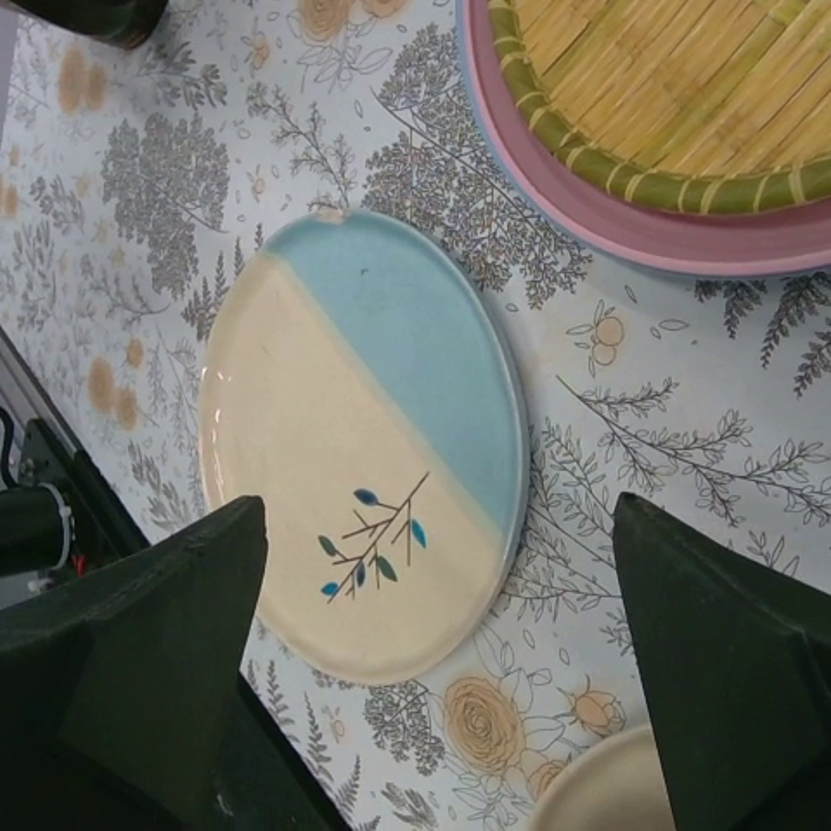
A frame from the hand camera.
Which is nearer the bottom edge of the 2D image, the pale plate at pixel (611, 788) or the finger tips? The pale plate at pixel (611, 788) is nearer the bottom of the 2D image than the finger tips.
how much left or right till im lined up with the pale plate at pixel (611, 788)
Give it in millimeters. About 56 mm to the right.
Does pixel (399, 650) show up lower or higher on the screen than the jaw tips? Pixel (399, 650) is lower in the picture.
